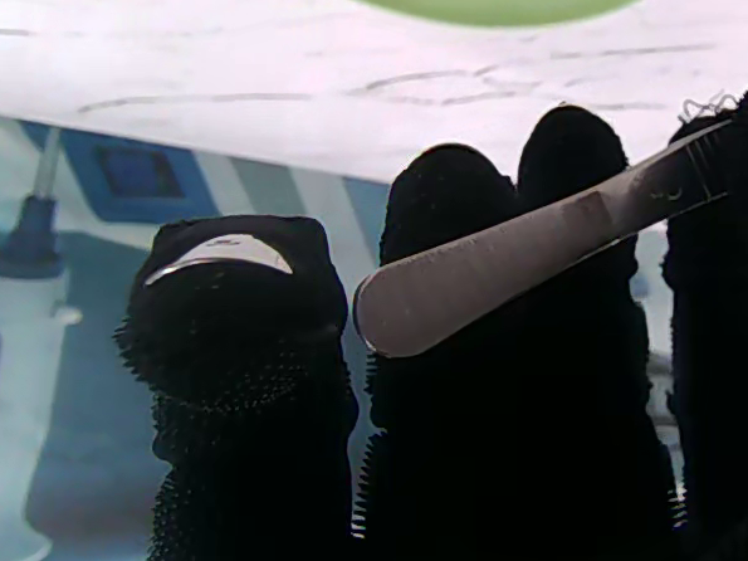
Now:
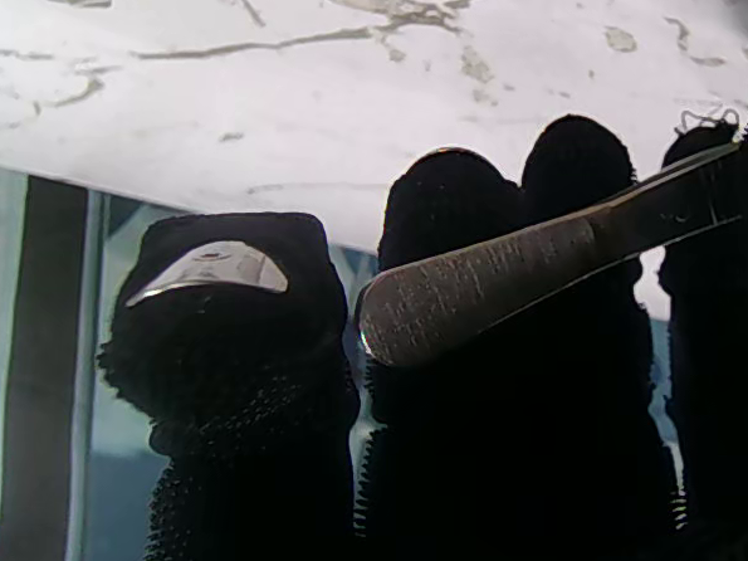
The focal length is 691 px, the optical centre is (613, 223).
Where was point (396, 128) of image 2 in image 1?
out of view
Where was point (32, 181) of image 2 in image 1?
out of view
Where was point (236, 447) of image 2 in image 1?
on the gripper
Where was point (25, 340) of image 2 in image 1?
out of view
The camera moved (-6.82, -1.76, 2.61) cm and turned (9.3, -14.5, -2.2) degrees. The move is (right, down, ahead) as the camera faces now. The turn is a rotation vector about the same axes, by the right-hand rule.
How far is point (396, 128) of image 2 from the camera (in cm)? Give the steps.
In image 1: out of view, so can't triangulate
Depth by eye: about 22.5 cm
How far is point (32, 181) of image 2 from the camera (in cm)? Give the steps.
In image 1: out of view, so can't triangulate
Depth by eye: about 48.0 cm
